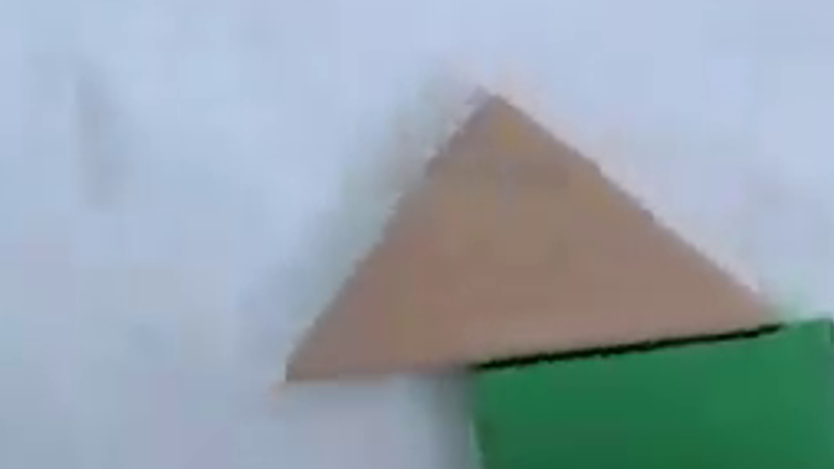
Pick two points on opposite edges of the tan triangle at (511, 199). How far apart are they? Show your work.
True size ≈ 2.5 cm
Edges: (497, 97), (533, 357)
Size in pixels = √((533 - 497)² + (357 - 97)²) = 262 px
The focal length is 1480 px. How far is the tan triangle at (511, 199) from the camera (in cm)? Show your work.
Distance from the camera = focal length × true size / size in pixels = 1480 × 2.5 / 262 = 14.1 cm
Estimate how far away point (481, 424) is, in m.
0.14
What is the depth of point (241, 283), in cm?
15.1
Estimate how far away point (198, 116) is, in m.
0.15
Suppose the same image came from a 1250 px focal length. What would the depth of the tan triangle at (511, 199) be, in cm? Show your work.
Distance from the camera = focal length × true size / size in pixels = 1250 × 2.5 / 262 = 11.9 cm
